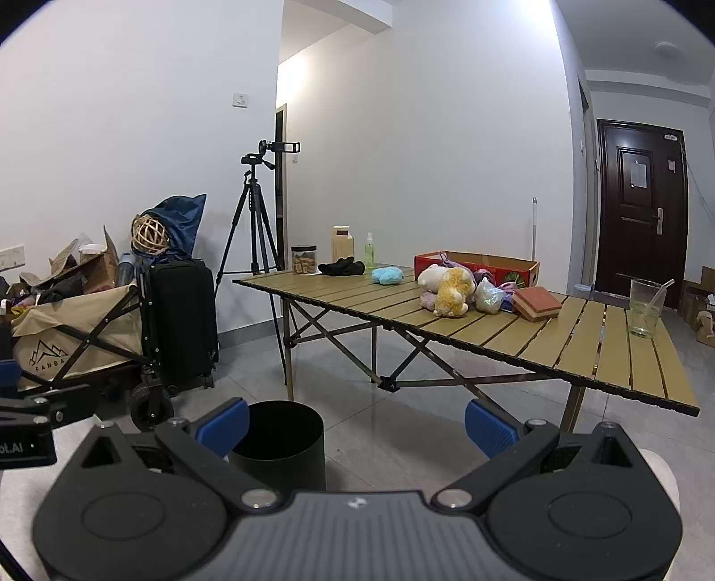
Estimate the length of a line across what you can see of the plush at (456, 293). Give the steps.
Physical span ~ 5.9 cm
Opposite edges: (438, 289), (468, 296)
Span in pixels = sqrt((468 - 438)**2 + (296 - 289)**2) = 31 px
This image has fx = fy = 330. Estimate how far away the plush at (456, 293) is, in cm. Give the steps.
Depth = focal length * physical span / span in pixels = 330 * 5.9 / 31 = 62.8 cm
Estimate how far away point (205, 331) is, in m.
1.272
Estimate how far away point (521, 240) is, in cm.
185.1
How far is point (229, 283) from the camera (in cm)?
172.2
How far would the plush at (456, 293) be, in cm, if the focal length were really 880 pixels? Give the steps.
Depth = focal length * physical span / span in pixels = 880 * 5.9 / 31 = 167.5 cm
